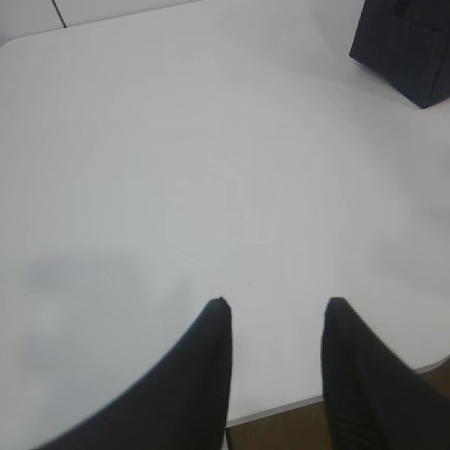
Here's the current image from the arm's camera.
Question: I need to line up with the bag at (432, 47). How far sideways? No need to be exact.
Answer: 6 inches to the right

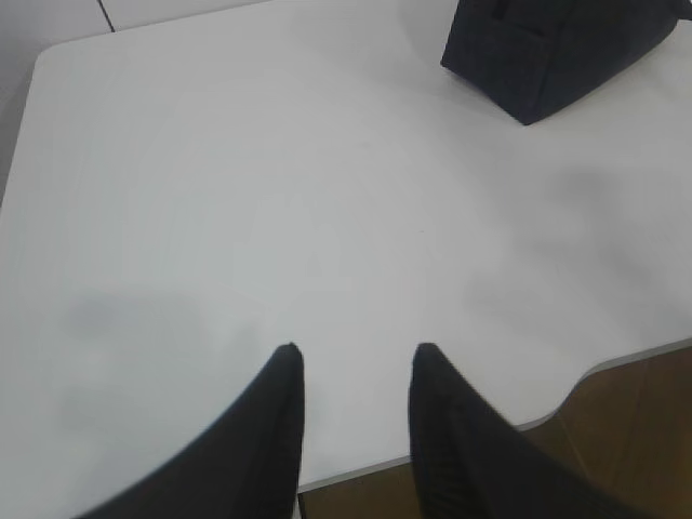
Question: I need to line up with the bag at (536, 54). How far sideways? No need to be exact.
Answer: 6 inches to the right

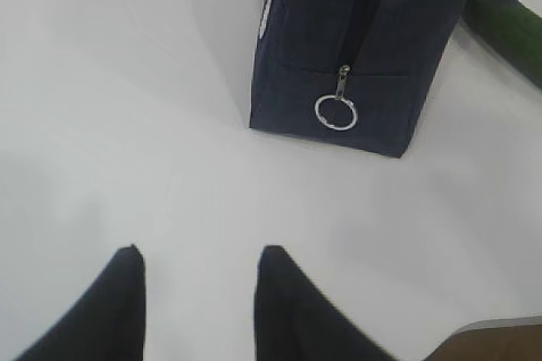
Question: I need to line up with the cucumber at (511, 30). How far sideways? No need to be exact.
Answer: 7 inches to the right

